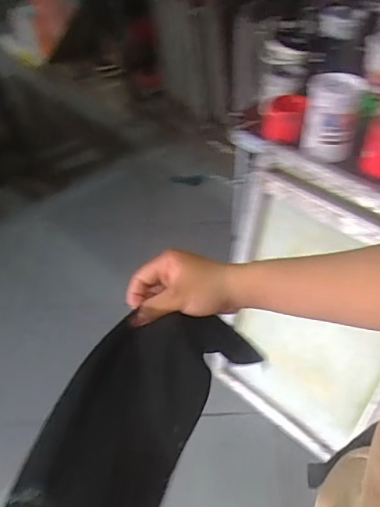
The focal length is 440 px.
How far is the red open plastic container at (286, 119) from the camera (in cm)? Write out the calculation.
Edge pixels: (287, 94), (287, 145)
Physical span ≈ 11.0 cm
Span in pixels = 145 - 94 = 51 px
Distance = focal length · physical span / span in pixels = 440 · 11.0 / 51 = 94.9 cm
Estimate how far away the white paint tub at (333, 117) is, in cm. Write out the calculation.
Edge pixels: (343, 72), (319, 160)
Physical span ≈ 18.4 cm
Span in pixels = √((343 - 319)² + (160 - 72)²) = 91 px
Distance = focal length · physical span / span in pixels = 440 · 18.4 / 91 = 89.0 cm
